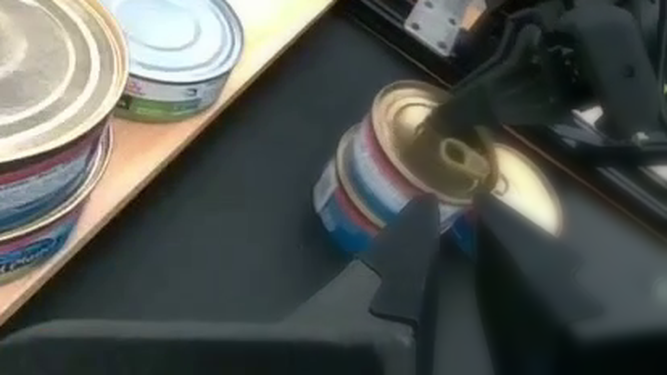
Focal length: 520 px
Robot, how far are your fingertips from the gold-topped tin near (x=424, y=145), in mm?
171 mm
